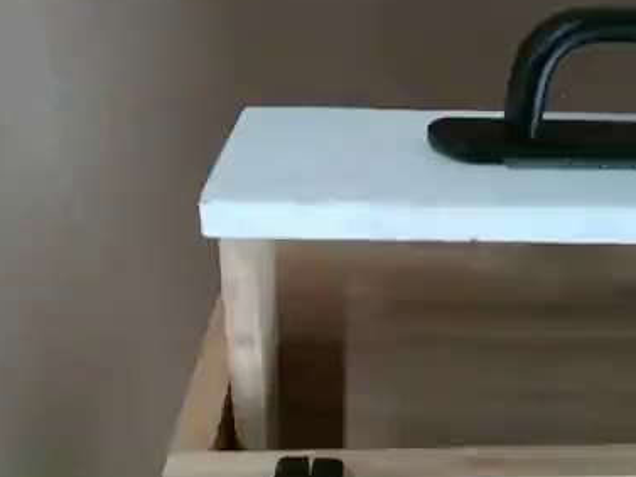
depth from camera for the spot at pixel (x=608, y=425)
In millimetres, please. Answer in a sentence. In this image, the depth of the spot at pixel (x=608, y=425) is roughly 214mm.
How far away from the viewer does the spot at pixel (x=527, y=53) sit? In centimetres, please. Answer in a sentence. The spot at pixel (x=527, y=53) is at a depth of 15.3cm.
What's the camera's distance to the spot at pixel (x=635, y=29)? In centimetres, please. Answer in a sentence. In camera coordinates, the spot at pixel (x=635, y=29) has a depth of 15.0cm.
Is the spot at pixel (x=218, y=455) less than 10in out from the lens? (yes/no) Yes
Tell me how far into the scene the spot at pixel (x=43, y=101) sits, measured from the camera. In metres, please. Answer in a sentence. The estimated depth of the spot at pixel (x=43, y=101) from the camera is 0.330m.
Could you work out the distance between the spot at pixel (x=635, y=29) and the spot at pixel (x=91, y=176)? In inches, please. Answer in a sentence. The 3D distance between the spot at pixel (x=635, y=29) and the spot at pixel (x=91, y=176) comes to 10.7in.
